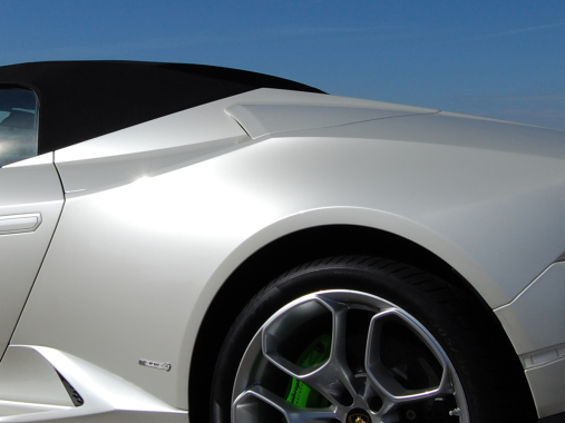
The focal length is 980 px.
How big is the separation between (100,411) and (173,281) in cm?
41

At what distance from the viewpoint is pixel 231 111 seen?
274cm

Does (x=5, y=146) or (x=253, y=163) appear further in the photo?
(x=5, y=146)

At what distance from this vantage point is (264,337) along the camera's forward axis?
2.38m

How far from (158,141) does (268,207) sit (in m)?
0.49

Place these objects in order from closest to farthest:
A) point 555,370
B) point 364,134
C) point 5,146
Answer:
1. point 555,370
2. point 364,134
3. point 5,146

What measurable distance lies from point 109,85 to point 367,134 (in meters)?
0.93

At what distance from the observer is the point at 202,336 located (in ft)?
8.15

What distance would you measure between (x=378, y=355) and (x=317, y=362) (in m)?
0.18

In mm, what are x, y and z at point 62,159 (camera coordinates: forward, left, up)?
(2847, 648, 152)

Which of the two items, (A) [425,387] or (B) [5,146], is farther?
(B) [5,146]

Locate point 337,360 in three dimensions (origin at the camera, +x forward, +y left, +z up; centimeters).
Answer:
(234, -12, -34)

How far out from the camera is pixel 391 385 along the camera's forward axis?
2.30 m

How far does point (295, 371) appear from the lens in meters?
2.37

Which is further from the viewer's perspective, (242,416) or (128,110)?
(128,110)

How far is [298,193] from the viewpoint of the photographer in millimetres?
2400

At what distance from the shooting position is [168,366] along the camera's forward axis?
2507 millimetres

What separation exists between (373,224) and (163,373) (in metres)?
0.68

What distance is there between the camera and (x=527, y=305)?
2124 mm

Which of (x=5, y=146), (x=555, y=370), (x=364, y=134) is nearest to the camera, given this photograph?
(x=555, y=370)

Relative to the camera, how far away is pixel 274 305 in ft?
7.79

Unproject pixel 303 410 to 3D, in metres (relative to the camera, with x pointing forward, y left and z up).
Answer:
(2.40, -0.05, -0.47)

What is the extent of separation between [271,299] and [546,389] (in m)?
0.64
